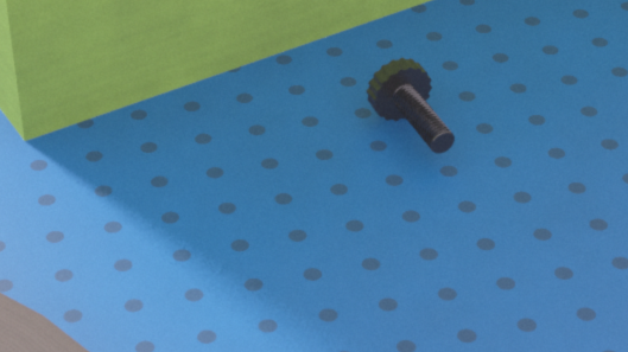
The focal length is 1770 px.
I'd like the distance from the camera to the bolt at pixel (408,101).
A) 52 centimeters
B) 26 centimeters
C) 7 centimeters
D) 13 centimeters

A

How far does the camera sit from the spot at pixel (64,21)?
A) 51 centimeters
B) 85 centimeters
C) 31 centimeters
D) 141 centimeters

A

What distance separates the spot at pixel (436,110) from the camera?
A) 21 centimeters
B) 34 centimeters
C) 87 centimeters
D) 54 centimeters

D

